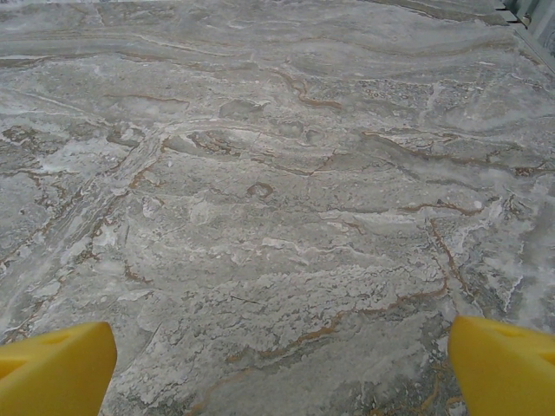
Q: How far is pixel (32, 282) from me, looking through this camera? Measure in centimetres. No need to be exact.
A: 16 centimetres
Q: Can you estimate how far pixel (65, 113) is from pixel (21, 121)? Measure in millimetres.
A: 30 millimetres
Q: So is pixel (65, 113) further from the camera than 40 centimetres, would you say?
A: no
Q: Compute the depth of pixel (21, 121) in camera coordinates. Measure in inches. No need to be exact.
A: 9 inches
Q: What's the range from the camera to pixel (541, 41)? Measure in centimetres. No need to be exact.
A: 37 centimetres
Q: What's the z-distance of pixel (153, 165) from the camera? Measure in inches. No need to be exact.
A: 8 inches
